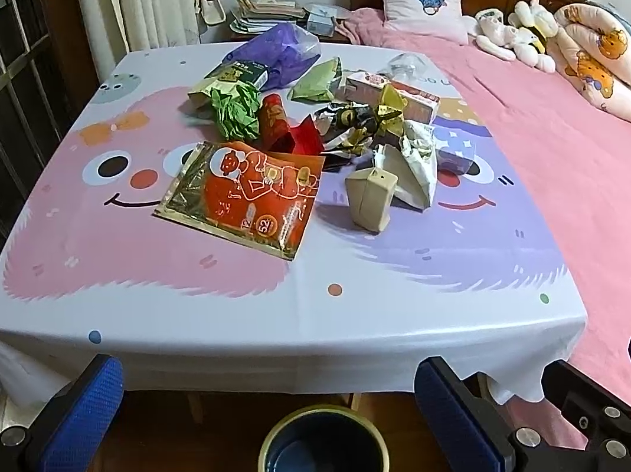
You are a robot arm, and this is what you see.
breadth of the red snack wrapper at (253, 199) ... 10.1cm.
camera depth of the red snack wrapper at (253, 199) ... 36.7cm.
